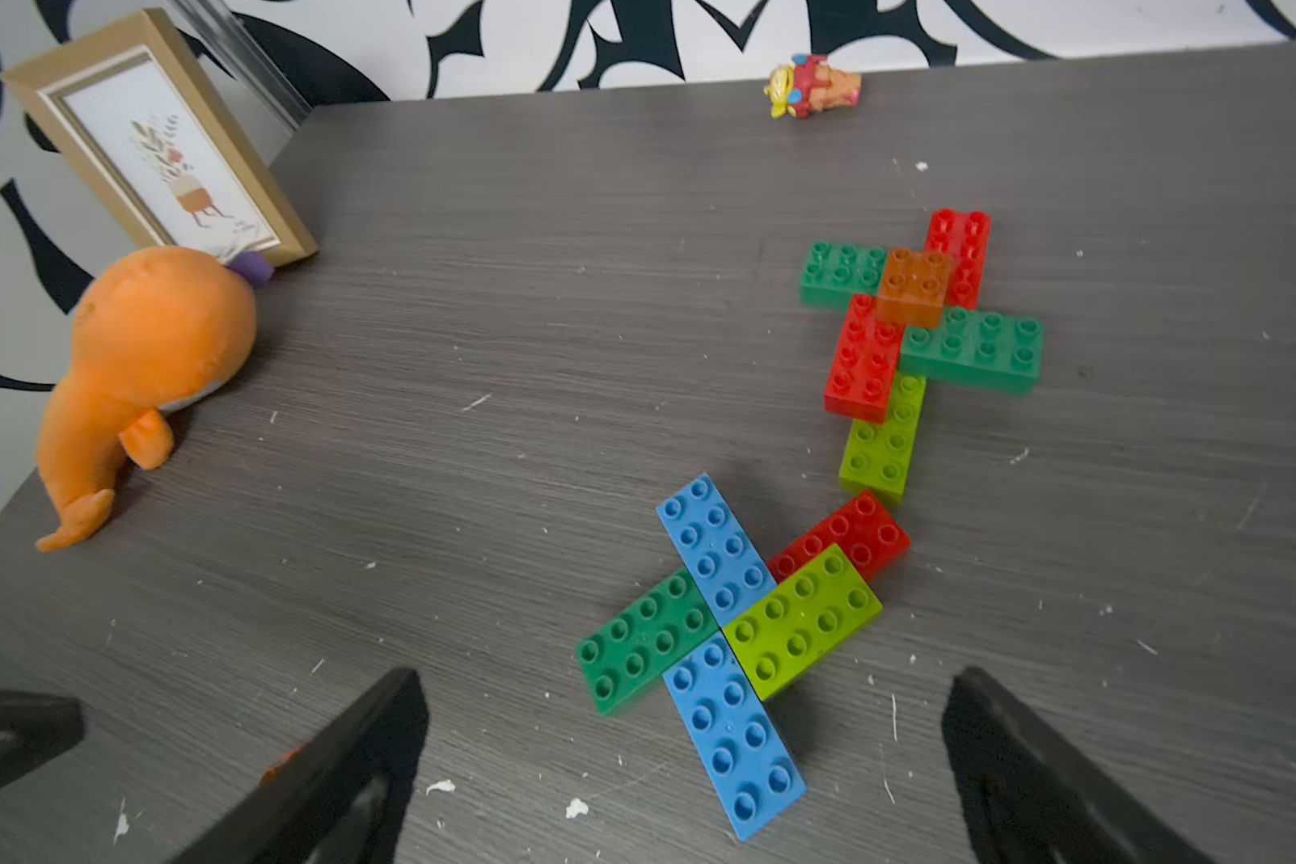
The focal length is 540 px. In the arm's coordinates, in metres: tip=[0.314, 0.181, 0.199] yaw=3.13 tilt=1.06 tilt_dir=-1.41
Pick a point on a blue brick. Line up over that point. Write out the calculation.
Blue brick: at (747, 760)
Spot straight below the gripper: (815, 734)
Error right in the picture ≈ -0.025 m
Error up in the picture ≈ -0.010 m
Picture right, in the arm's axes = (cos(yaw), sin(yaw)) = (cos(3.13), sin(3.13)) = (-1.000, 0.012)
Picture up, in the arm's axes = (-sin(yaw), cos(yaw)) = (-0.012, -1.000)
Move = error right · picture right + error up · picture up = -0.025 · (-1.000, 0.012) + (-0.010) · (-0.012, -1.000) = (0.025, 0.010) m
Target = tip + move = (0.314, 0.181) + (0.025, 0.010) = (0.339, 0.191) m
Distance to move = √(0.025² + 0.010²) = 0.027 m
Lined up before the move (within 0.02 m)? 0.027 ≥ 0.02, so no
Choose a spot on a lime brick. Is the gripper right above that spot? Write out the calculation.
Lime brick: at (822, 603)
Spot straight below the gripper: (815, 734)
Error right in the picture ≈ 0.011 m
Error up in the picture ≈ 0.044 m
Picture right, in the arm's axes = (cos(yaw), sin(yaw)) = (cos(3.13), sin(3.13)) = (-1.000, 0.012)
Picture up, in the arm's axes = (-sin(yaw), cos(yaw)) = (-0.012, -1.000)
Move = error right · picture right + error up · picture up = 0.011 · (-1.000, 0.012) + 0.044 · (-0.012, -1.000) = (-0.012, -0.044) m
Target = tip + move = (0.314, 0.181) + (-0.012, -0.044) = (0.302, 0.137) m
Distance to move = √((-0.012)² + (-0.044)²) = 0.046 m
Lined up (within 0.02 m)? 0.046 ≥ 0.02, so no
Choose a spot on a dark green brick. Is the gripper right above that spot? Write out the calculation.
Dark green brick: at (984, 347)
Spot straight below the gripper: (815, 734)
Error right in the picture ≈ 0.105 m
Error up in the picture ≈ 0.155 m
Picture right, in the arm's axes = (cos(yaw), sin(yaw)) = (cos(3.13), sin(3.13)) = (-1.000, 0.012)
Picture up, in the arm's axes = (-sin(yaw), cos(yaw)) = (-0.012, -1.000)
Move = error right · picture right + error up · picture up = 0.105 · (-1.000, 0.012) + 0.155 · (-0.012, -1.000) = (-0.107, -0.154) m
Target = tip + move = (0.314, 0.181) + (-0.107, -0.154) = (0.207, 0.027) m
Distance to move = √((-0.107)² + (-0.154)²) = 0.188 m
Lined up (within 0.02 m)? 0.188 ≥ 0.02, so no
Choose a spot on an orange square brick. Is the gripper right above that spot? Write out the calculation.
Orange square brick: at (913, 286)
Spot straight below the gripper: (815, 734)
Error right in the picture ≈ 0.076 m
Error up in the picture ≈ 0.184 m
Picture right, in the arm's axes = (cos(yaw), sin(yaw)) = (cos(3.13), sin(3.13)) = (-1.000, 0.012)
Picture up, in the arm's axes = (-sin(yaw), cos(yaw)) = (-0.012, -1.000)
Move = error right · picture right + error up · picture up = 0.076 · (-1.000, 0.012) + 0.184 · (-0.012, -1.000) = (-0.078, -0.183) m
Target = tip + move = (0.314, 0.181) + (-0.078, -0.183) = (0.236, -0.002) m
Distance to move = √((-0.078)² + (-0.183)²) = 0.199 m
Lined up (within 0.02 m)? 0.199 ≥ 0.02, so no
